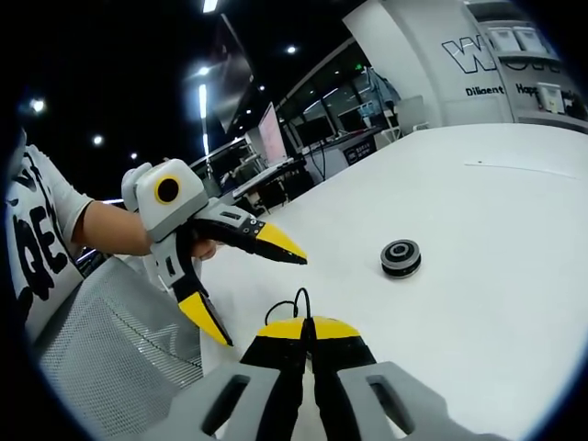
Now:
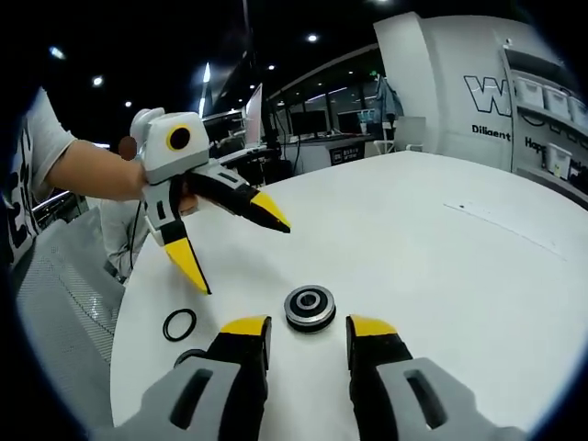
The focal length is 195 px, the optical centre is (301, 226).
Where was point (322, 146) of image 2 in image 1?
[336, 149]
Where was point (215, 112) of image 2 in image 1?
[219, 145]
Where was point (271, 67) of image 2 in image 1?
[262, 87]
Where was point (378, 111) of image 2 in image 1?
[376, 102]
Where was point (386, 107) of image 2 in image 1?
[382, 95]
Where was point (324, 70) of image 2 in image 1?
[312, 77]
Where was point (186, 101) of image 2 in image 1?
[187, 141]
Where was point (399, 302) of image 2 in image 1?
[460, 237]
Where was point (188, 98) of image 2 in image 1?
[188, 138]
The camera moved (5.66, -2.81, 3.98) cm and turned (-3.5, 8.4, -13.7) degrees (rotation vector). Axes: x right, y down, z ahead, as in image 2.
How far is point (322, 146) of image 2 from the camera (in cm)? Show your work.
In image 1: (336, 149)
Lens distortion: small
Corrected for the turn = (336, 149) rotated by (3.5, -8.4, 13.7) degrees = (326, 144)
Shift in x = 326 - 322 = 4 px, too small to triangulate
Depth ≈ 192.7 cm
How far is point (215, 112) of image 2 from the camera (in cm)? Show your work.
In image 1: (219, 145)
Lens distortion: too large to triangulate
Depth ≈ 396.7 cm
